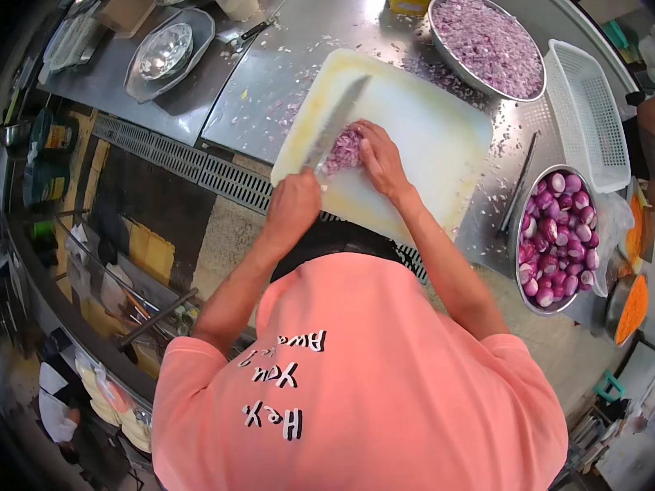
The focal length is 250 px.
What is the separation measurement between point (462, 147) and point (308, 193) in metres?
0.345

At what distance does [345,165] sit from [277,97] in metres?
0.220

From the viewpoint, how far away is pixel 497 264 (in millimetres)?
529

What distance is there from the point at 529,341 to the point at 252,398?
110.69 inches

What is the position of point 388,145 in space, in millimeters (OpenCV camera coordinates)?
(102, -171, 397)

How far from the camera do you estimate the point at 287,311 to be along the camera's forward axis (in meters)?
0.290

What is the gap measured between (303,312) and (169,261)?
168.8 centimetres

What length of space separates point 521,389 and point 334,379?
18.3 cm

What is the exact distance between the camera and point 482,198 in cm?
48.2

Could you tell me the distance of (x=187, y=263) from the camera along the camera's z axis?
153.0cm

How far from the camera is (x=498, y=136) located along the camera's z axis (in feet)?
1.497

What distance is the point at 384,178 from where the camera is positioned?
0.392 meters

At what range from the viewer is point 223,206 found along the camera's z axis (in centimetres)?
144.6

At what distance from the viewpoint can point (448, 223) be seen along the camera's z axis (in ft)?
1.540

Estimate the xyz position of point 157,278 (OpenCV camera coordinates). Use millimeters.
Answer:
(-1306, 248, 1590)

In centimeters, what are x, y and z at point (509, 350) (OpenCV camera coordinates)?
(21.6, 12.7, 22.4)

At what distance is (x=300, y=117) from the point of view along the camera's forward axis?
44.9cm

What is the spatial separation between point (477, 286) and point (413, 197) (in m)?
0.182
